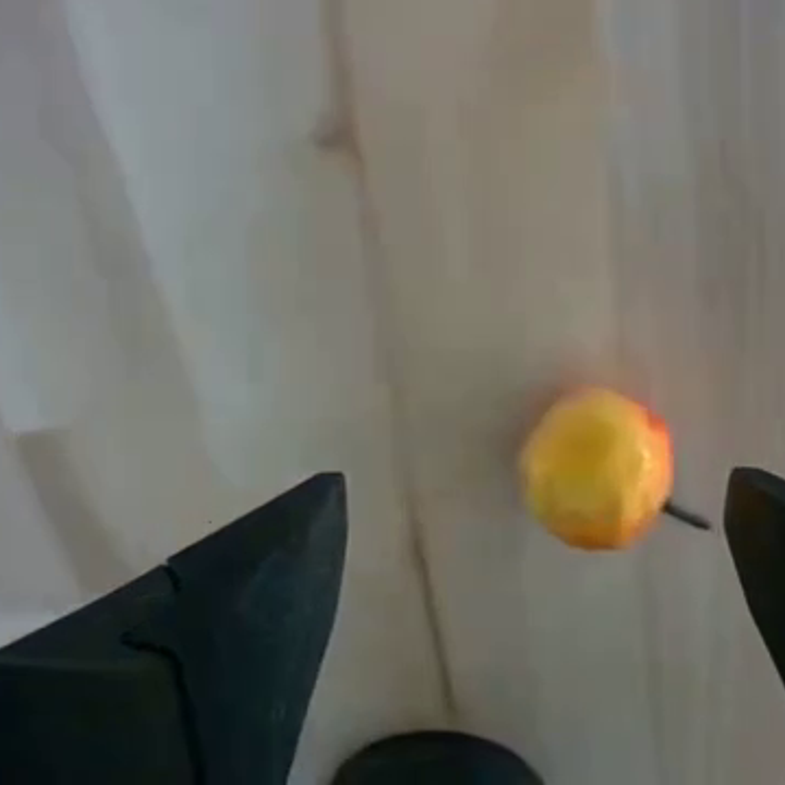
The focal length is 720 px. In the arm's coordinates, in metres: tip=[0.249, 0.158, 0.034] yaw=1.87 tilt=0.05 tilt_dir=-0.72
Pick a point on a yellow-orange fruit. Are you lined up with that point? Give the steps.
Yellow-orange fruit: at (598, 467)
Where the gripper would land: (548, 411)
Error right in the image ≈ 0.010 m
Error up in the image ≈ -0.008 m
Image right, in the arm's axes = (cos(yaw), sin(yaw)) = (cos(1.87), sin(1.87)) = (-0.295, 0.956)
Image up, in the arm's axes = (-sin(yaw), cos(yaw)) = (-0.956, -0.295)
Move = error right * image right + error up * image up = 0.010 * (-0.295, 0.956) + (-0.008) * (-0.956, -0.295) = (0.005, 0.012) m
Target = tip + move = (0.249, 0.158) + (0.005, 0.012) = (0.254, 0.170) m
Length of the move = sqrt(0.005^2 + 0.012^2) = 0.013 m
Lined up (within 0.02 m)? 0.013 < 0.02, so yes
